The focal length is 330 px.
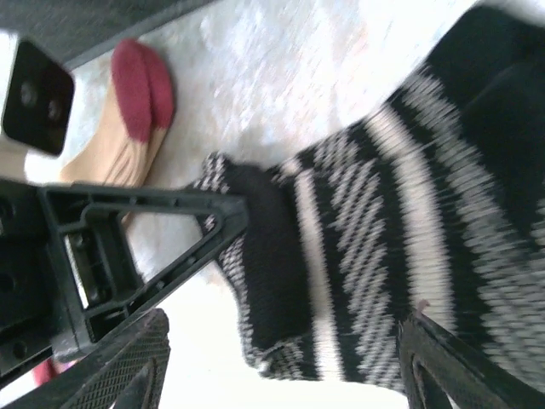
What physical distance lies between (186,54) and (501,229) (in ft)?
0.61

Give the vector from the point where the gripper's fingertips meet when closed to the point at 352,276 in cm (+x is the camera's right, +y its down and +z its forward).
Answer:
(2.7, -0.8, 3.1)

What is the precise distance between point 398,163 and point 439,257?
35mm

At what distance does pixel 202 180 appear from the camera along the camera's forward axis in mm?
152

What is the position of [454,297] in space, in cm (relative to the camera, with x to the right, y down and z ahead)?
(5.7, 3.0, 10.6)

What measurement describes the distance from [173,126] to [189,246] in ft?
0.25

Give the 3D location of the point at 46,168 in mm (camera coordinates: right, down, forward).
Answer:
(-237, -38, 340)

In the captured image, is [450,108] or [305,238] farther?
[305,238]

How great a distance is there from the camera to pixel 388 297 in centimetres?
11.9

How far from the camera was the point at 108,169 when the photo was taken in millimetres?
234

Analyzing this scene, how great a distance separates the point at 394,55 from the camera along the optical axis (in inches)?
4.84

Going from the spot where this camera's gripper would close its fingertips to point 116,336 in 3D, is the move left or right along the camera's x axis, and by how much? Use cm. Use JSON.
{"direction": "left", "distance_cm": 3.8}

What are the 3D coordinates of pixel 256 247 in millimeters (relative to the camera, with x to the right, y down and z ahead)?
(-8, 17, 135)

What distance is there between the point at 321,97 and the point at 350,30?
0.03 metres

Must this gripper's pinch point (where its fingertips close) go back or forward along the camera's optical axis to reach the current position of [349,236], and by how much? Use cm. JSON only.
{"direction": "forward", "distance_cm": 3.1}

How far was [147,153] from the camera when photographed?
20.7 cm

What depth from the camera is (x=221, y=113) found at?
0.590 feet

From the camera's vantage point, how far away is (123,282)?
0.14 meters

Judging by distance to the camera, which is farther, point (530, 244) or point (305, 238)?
point (305, 238)

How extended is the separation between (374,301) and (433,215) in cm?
3.8

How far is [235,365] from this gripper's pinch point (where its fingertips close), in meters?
0.09

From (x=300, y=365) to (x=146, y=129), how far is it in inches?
5.79

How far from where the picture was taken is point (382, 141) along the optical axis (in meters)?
0.12

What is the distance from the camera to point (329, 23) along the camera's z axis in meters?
0.14

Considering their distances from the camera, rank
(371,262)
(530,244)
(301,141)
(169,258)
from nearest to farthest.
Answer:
1. (530,244)
2. (371,262)
3. (301,141)
4. (169,258)

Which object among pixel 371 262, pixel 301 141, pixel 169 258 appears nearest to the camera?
pixel 371 262

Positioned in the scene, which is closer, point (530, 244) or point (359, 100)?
point (530, 244)
